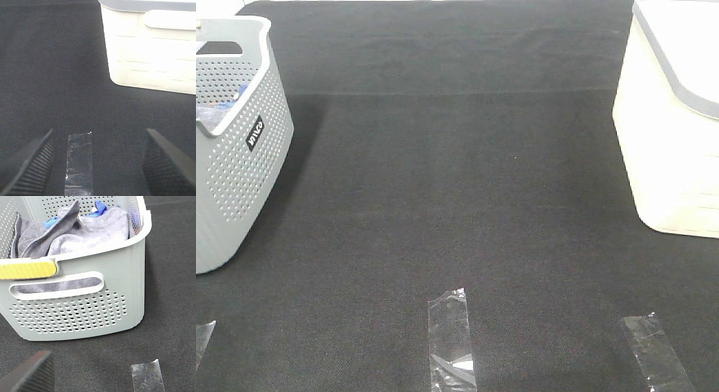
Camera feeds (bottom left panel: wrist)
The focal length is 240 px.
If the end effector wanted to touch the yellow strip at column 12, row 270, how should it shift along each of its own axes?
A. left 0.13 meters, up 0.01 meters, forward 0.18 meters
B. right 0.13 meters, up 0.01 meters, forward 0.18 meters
A.
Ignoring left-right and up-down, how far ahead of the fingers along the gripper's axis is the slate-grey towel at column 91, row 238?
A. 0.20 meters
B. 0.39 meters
B.
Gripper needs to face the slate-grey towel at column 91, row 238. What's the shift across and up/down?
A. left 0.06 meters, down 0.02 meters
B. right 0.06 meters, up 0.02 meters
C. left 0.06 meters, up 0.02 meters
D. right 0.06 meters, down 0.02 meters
C.
